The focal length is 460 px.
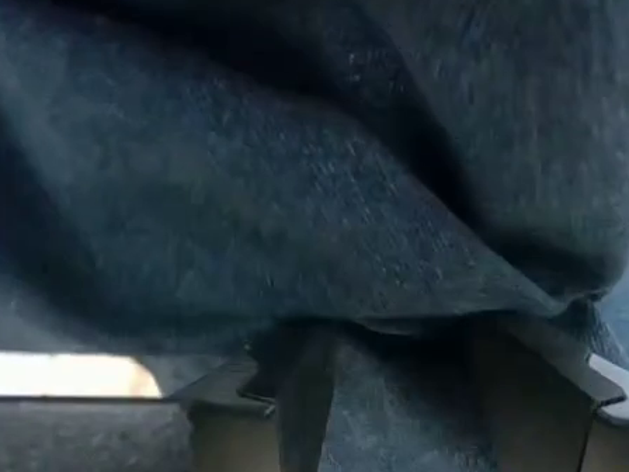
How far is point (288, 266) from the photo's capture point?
8.1cm

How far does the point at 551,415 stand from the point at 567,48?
0.052m

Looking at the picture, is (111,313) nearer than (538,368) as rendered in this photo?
No

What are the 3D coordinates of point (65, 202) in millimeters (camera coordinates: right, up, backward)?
(-44, 6, -83)

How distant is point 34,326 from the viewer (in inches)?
3.57

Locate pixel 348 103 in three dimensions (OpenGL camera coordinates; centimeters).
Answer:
(0.6, 2.1, -7.2)

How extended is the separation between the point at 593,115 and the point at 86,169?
8.1 centimetres

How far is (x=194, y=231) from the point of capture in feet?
0.263

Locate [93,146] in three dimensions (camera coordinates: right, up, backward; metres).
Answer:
(-0.035, 0.014, -0.075)

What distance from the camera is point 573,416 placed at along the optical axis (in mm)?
56

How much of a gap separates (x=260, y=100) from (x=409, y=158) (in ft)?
0.085

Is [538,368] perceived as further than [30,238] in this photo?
No

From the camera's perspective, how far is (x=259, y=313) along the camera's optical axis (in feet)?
0.284

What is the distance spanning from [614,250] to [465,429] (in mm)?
48

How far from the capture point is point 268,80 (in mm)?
73

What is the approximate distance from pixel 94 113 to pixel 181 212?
0.020 meters

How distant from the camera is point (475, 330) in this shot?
8.9 cm

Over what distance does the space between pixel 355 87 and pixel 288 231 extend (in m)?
0.026

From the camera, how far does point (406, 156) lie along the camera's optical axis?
75 millimetres

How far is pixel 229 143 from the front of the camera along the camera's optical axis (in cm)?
7.2
